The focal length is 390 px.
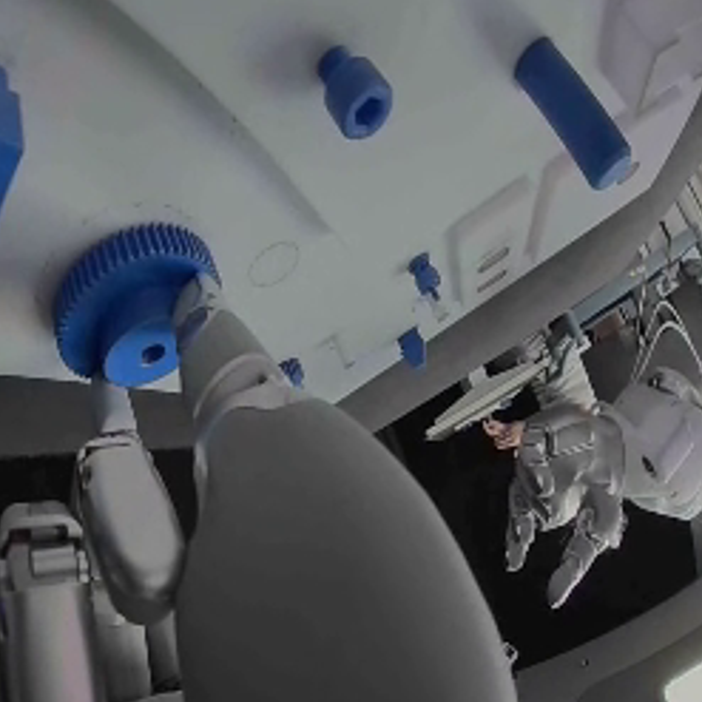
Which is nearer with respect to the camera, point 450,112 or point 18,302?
point 18,302

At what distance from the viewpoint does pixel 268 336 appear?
0.206 m

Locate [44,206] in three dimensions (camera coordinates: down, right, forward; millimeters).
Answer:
(-35, -73, 75)

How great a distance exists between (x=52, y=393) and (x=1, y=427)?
1.31 inches

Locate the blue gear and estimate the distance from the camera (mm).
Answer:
(132, 302), 105 mm

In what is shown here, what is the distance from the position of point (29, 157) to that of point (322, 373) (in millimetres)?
249

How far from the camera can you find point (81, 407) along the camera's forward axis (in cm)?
16.1

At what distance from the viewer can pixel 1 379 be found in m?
0.112

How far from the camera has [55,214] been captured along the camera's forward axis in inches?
3.12

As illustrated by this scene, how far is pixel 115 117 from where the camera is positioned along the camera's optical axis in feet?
0.242

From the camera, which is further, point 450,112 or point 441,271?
point 441,271

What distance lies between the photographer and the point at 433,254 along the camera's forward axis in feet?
0.760

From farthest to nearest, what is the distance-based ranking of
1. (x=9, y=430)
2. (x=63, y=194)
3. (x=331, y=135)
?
(x=9, y=430) > (x=331, y=135) > (x=63, y=194)

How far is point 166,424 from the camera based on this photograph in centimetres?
23.8

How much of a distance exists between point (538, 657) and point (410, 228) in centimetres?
302.2

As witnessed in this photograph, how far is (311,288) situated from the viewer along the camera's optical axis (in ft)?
0.623

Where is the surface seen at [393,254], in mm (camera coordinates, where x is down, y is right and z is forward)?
(-40, 23, 205)

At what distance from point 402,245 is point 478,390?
1590 millimetres
